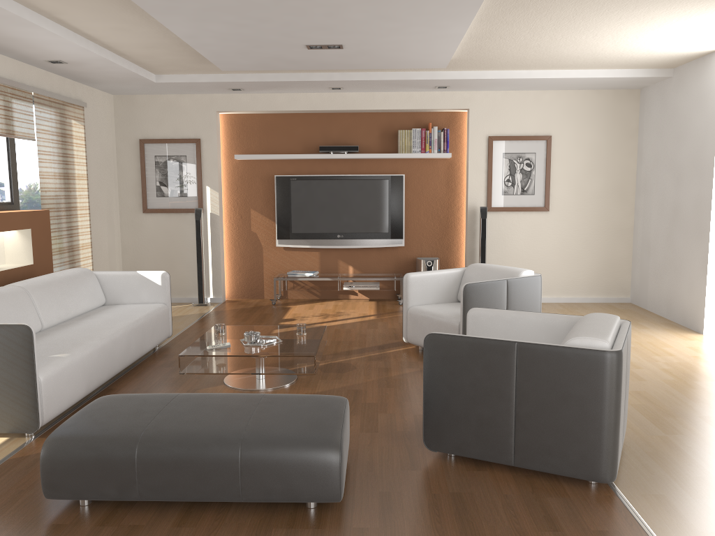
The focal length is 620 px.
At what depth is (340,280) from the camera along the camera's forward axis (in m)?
7.38

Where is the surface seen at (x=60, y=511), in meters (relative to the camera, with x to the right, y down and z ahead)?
(-1.27, 1.05, 2.65)

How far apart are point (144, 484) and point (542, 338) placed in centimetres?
221

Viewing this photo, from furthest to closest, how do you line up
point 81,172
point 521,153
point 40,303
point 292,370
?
1. point 521,153
2. point 81,172
3. point 40,303
4. point 292,370

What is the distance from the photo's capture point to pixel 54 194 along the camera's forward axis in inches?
237

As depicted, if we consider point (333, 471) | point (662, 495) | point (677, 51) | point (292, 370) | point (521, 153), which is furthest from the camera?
point (521, 153)

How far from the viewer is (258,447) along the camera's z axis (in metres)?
2.57

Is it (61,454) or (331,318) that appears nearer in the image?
(61,454)

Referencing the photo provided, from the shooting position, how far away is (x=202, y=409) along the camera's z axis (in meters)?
2.89

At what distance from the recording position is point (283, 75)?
6.51 metres

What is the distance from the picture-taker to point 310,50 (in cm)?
511

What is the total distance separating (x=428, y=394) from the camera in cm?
311

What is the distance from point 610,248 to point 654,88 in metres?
1.87

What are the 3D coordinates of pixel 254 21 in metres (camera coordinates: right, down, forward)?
(-0.70, -1.68, 4.22)

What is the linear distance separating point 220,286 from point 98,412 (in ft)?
15.7

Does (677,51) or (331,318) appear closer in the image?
(677,51)

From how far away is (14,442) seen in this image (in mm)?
3391

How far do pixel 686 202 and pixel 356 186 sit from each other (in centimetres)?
360

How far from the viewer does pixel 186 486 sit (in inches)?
102

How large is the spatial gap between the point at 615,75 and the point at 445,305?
10.5 feet

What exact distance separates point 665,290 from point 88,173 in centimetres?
633

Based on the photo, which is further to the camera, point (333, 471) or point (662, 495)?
point (662, 495)

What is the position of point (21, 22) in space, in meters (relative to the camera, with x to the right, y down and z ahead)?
(-2.29, -1.67, 4.22)
